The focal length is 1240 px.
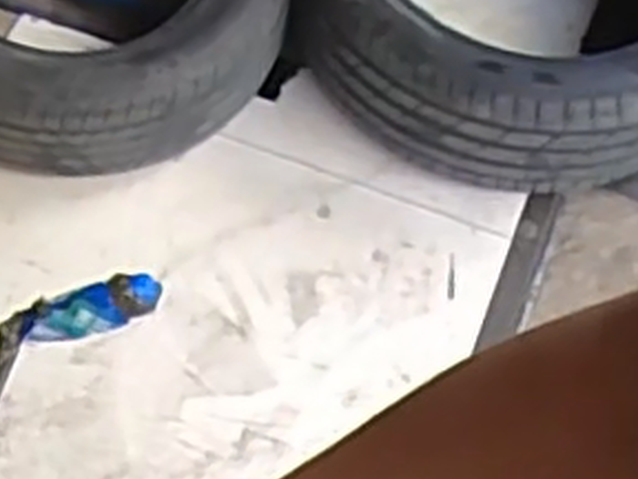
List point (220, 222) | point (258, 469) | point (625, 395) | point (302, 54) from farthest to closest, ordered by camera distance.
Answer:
point (302, 54)
point (220, 222)
point (258, 469)
point (625, 395)

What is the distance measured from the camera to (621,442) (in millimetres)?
465

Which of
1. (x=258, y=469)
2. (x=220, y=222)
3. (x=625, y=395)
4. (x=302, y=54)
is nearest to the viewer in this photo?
(x=625, y=395)

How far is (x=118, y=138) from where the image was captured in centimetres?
154.4

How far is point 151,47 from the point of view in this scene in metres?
1.548

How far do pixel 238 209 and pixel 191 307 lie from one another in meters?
0.162

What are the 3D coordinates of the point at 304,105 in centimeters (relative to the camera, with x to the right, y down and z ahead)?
(-2.1, -18.4, 171.7)

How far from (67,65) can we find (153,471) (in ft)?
1.669

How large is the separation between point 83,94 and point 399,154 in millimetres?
439

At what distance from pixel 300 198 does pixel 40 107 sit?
37.0 cm

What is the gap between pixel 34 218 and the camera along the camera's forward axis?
5.197 feet

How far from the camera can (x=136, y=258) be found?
1583mm

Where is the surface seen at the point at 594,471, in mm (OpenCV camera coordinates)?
(101, 86, 471)

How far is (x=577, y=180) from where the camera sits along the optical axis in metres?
1.649

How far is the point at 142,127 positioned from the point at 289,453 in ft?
1.444

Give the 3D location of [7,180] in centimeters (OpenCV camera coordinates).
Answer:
(-40.6, -7.7, 159.7)

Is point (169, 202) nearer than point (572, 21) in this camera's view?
Yes

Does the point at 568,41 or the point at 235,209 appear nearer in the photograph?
the point at 235,209

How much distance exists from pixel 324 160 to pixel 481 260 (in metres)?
0.247

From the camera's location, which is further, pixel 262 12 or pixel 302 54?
pixel 302 54

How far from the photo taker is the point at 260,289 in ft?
5.166

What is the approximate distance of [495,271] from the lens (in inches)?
64.87

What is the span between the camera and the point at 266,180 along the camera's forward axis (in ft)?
5.442
